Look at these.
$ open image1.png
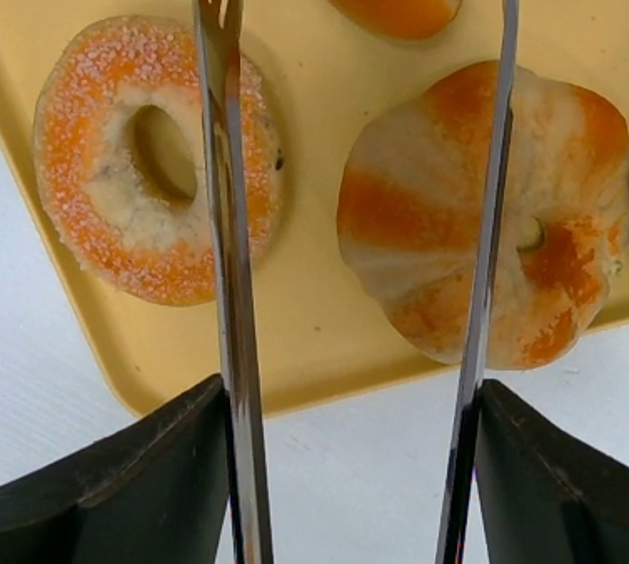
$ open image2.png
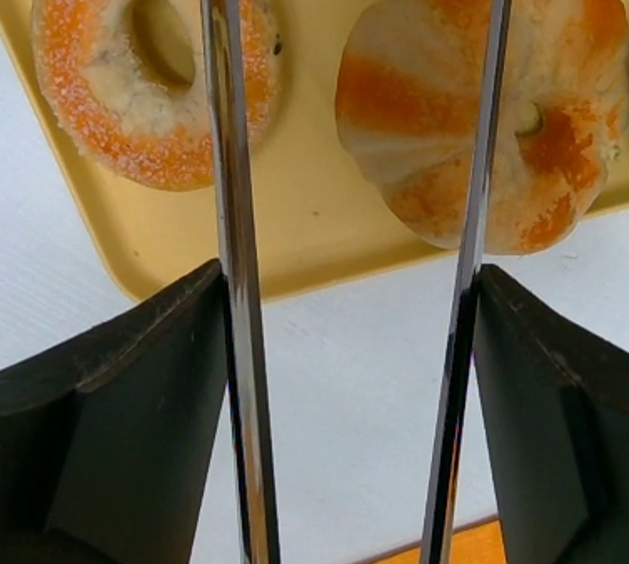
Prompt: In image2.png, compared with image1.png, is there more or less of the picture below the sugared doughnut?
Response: more

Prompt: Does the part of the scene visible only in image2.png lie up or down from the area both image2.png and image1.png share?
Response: down

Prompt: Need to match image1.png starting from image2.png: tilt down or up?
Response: up

